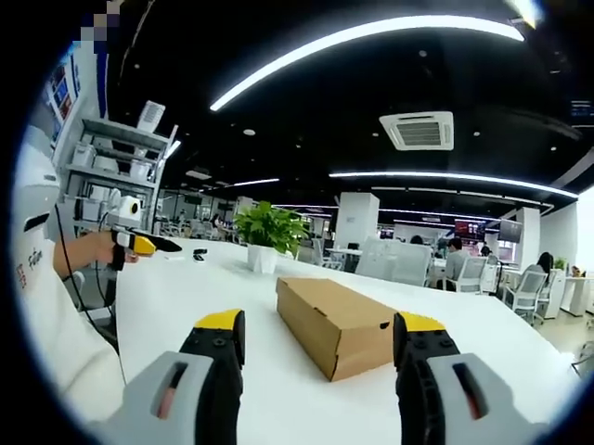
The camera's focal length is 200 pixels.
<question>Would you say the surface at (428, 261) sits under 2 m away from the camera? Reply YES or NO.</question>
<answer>YES</answer>
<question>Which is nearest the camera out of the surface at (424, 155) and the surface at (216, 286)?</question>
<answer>surface at (216, 286)</answer>
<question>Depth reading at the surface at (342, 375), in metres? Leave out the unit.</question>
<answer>0.22</answer>
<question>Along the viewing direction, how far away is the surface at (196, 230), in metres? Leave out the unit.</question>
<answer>4.86</answer>
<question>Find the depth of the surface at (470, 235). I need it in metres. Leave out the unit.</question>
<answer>2.51</answer>
